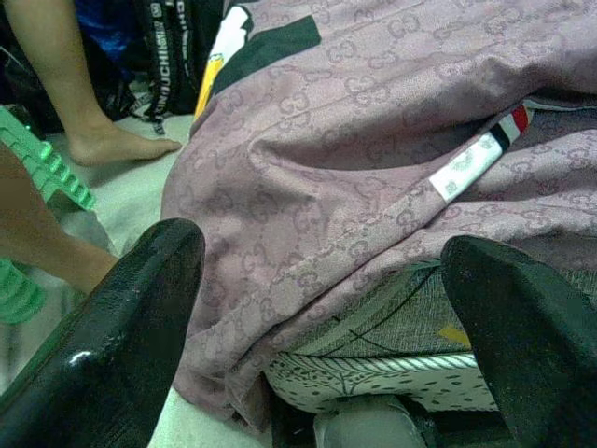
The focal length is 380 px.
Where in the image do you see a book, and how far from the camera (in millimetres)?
not found
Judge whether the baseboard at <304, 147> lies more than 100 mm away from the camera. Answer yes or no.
not in the image
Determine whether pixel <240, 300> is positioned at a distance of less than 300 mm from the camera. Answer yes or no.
yes
